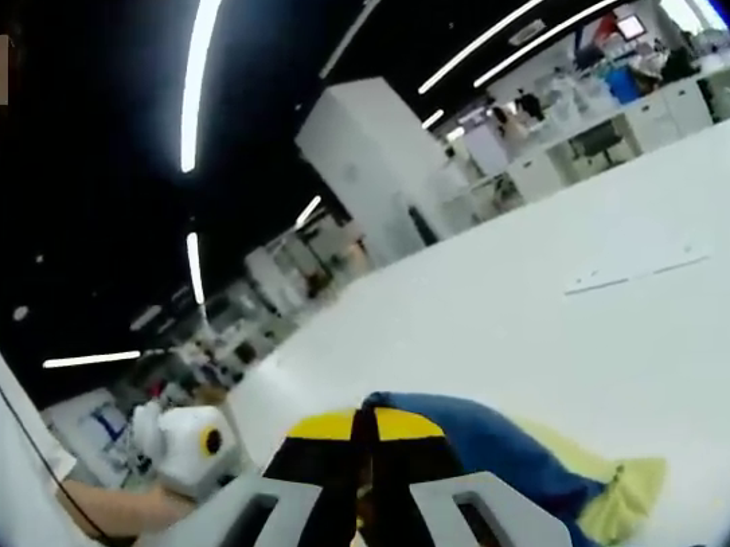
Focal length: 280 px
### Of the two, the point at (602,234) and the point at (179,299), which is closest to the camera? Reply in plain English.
That's the point at (602,234).

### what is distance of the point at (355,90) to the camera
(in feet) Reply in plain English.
I'd estimate 9.6 feet.

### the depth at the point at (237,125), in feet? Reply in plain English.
Somewhere near 9.2 feet.

